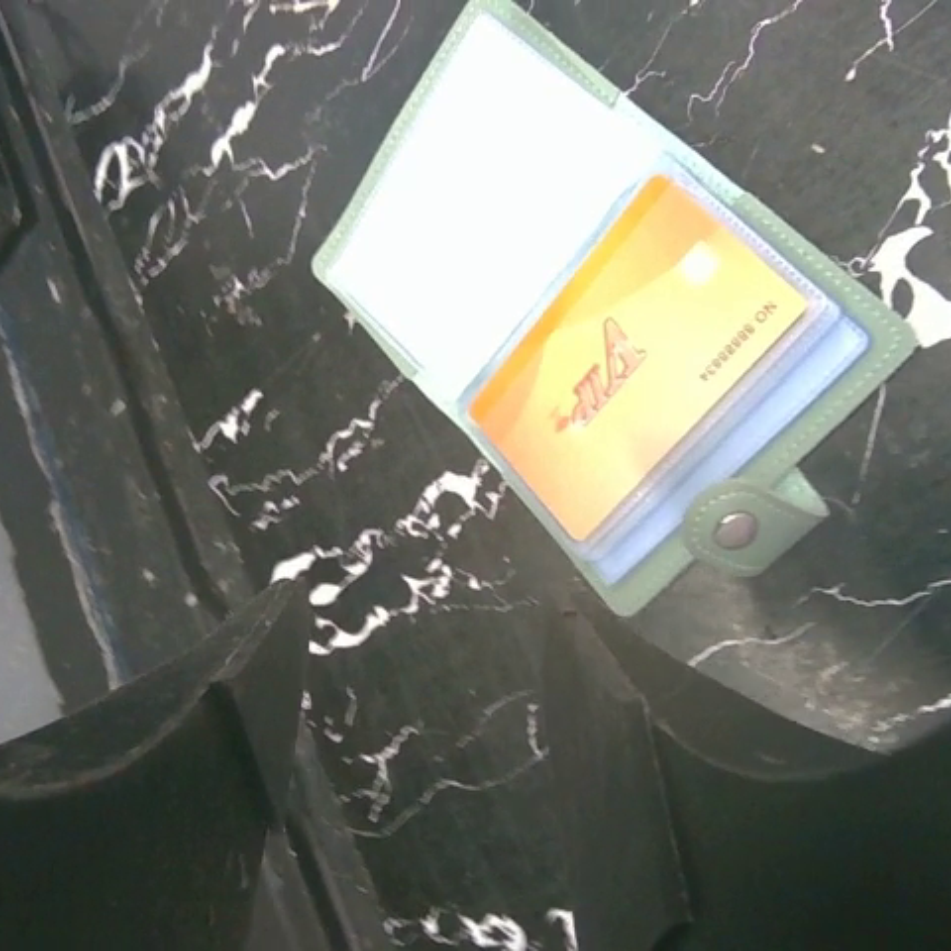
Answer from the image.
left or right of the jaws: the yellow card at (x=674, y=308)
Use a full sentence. In the photo, the yellow card at (x=674, y=308) is found to the right of the gripper.
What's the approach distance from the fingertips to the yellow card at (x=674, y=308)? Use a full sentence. Ignoring sideways offset, the yellow card at (x=674, y=308) is ahead of the fingertips along the tool axis by 9.3cm.
